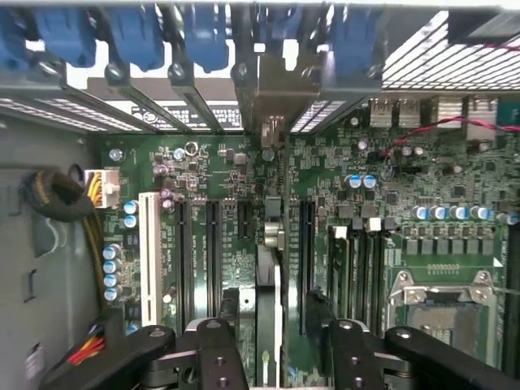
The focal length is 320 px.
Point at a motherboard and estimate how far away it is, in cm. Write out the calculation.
Position in the image: (378, 217)
Opposite edges: (104, 267), (510, 225)
Size in pixels = sqrt((510 - 104)^2 + (267 - 225)^2) = 408 px
True size: about 27.4 cm
Depth = focal length * true size / size in pixels = 320 * 27.4 / 408 = 21.5 cm
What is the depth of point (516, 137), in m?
0.213
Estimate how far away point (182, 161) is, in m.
0.211
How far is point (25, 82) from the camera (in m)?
0.100
